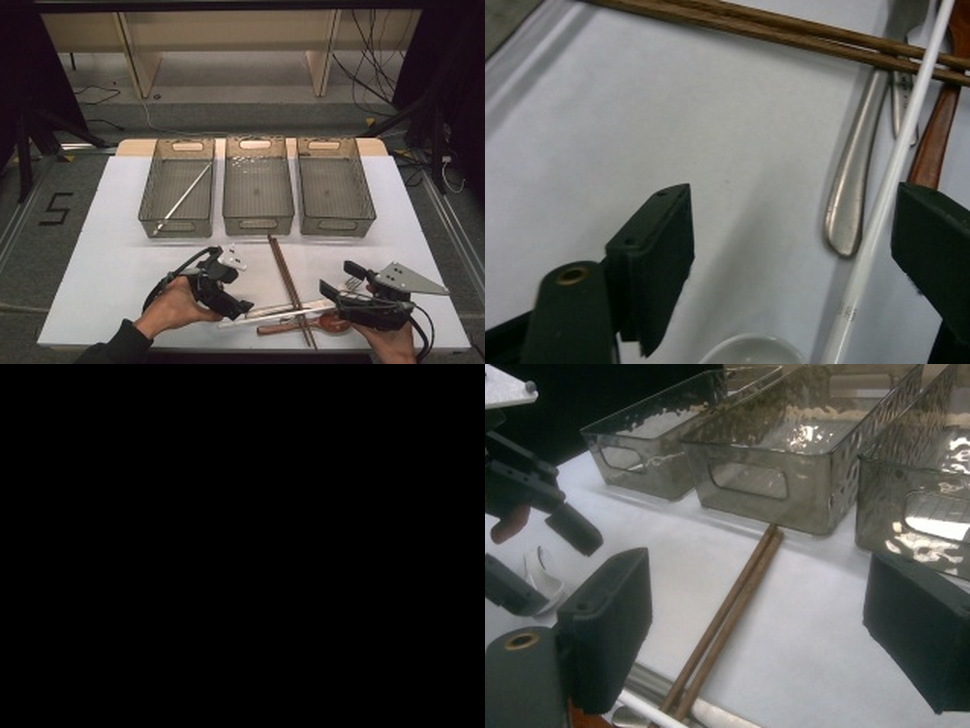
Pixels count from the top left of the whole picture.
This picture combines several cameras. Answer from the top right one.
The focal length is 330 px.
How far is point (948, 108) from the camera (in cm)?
17.0
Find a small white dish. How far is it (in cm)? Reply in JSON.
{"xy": [752, 349], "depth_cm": 12.3}
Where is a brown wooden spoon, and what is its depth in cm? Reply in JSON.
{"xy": [943, 114], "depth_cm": 16.9}
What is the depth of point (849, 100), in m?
0.173
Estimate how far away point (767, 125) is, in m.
0.165
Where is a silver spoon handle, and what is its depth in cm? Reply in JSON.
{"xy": [855, 175], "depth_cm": 15.8}
